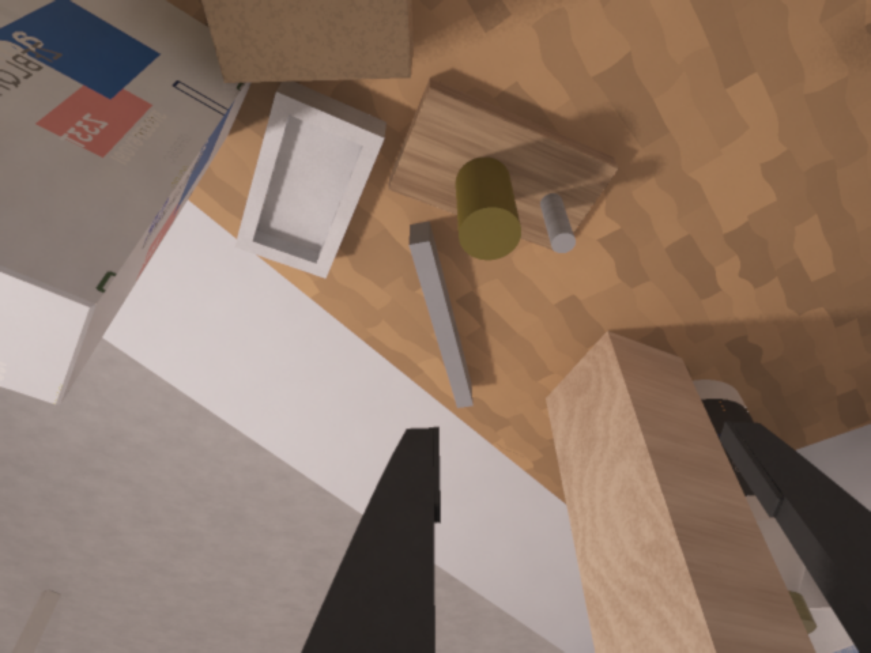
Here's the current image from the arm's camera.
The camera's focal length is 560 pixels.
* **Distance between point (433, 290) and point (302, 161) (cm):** 8.5
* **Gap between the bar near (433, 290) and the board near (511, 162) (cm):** 1.4
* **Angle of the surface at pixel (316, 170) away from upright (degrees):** 90
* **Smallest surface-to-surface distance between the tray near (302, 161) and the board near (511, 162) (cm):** 1.0
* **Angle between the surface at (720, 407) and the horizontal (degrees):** 90
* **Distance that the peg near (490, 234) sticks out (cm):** 4.0
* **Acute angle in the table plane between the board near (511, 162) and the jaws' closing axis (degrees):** 24
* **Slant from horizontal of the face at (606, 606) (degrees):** 90
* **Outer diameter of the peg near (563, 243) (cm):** 1.0
